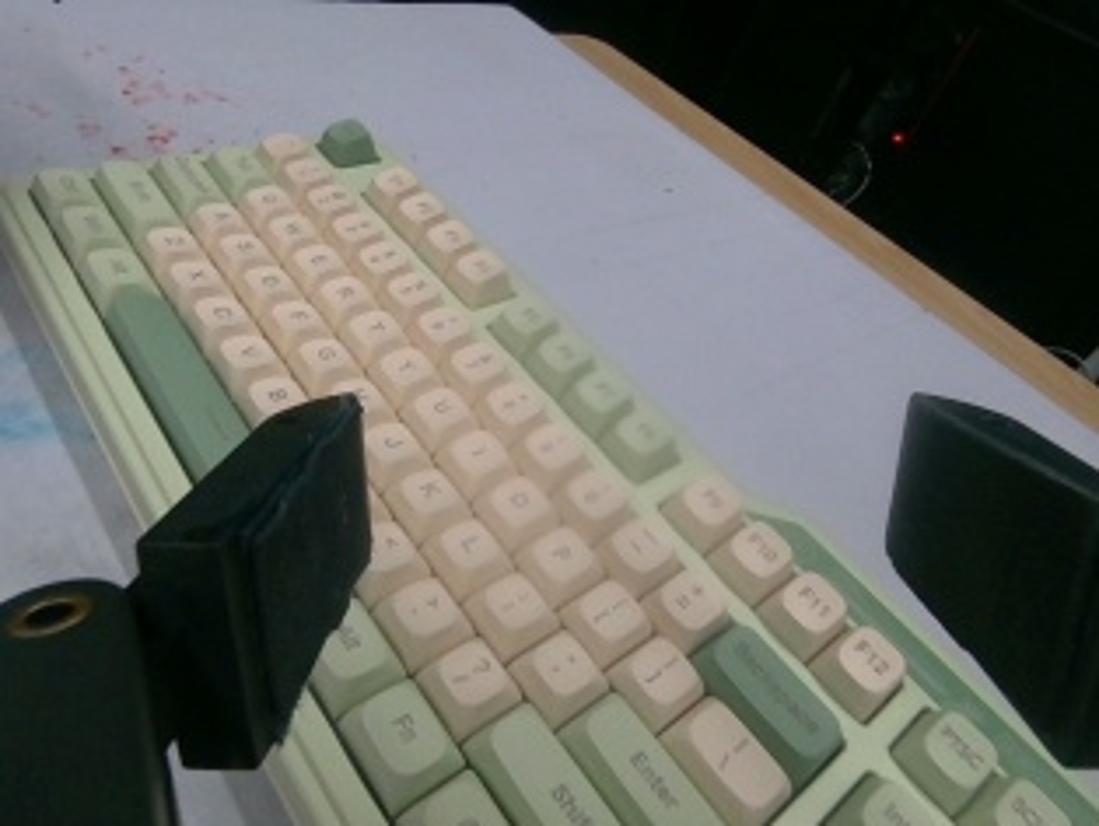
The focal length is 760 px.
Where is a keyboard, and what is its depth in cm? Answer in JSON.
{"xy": [624, 666], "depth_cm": 17.8}
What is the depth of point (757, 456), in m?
0.291
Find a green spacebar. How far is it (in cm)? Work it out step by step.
Position in the image: (190, 407)
Edge pixels: (145, 392), (201, 356)
Apparent span = sqrt((201 - 145)^2 + (392 - 356)^2) = 67 px
Physical span: about 1.7 cm
Distance = focal length * physical span / apparent span = 760 * 1.7 / 67 = 19.3 cm
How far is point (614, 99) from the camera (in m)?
0.512
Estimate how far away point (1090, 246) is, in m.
1.467
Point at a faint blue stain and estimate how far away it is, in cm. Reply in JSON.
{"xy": [5, 404], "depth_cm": 21.6}
